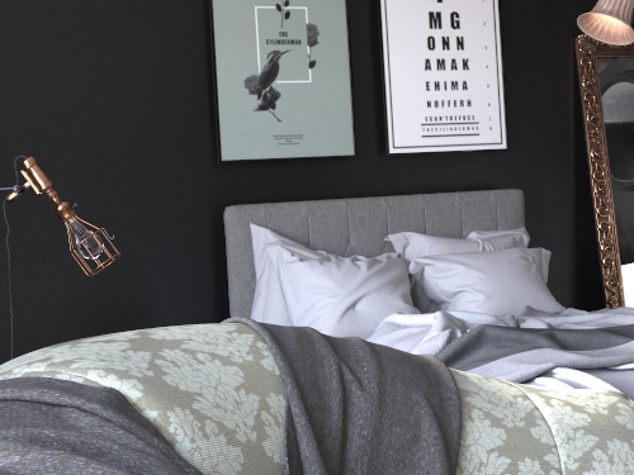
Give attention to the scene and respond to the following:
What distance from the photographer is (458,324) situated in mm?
4556

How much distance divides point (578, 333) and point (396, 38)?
2559mm

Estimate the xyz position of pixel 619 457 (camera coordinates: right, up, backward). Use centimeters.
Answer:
(47, -34, -178)

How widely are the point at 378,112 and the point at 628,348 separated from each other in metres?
2.49

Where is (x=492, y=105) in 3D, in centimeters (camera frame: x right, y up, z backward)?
(100, 75, -641)

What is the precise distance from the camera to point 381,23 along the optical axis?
6102 mm

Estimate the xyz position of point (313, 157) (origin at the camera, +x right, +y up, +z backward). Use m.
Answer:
(-0.02, 0.42, -5.95)

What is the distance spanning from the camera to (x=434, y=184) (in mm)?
6311

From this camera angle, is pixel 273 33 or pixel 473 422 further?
pixel 273 33

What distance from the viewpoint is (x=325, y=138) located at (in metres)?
5.98

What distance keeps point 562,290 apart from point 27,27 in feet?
11.1

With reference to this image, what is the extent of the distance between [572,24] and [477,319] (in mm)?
2536

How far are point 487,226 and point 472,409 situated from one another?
15.0 ft

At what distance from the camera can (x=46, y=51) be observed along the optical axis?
5417 mm

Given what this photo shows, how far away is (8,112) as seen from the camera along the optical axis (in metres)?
5.34

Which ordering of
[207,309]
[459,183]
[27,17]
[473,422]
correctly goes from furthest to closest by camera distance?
[459,183] > [207,309] > [27,17] > [473,422]

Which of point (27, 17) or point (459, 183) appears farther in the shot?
point (459, 183)

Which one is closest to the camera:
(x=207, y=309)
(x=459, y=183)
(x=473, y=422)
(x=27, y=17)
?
(x=473, y=422)

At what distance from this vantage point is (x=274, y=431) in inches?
56.2

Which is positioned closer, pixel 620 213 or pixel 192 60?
pixel 192 60

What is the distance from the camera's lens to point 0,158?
533 centimetres

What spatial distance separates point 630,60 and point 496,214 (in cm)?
141

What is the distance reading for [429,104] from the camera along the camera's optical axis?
20.5ft
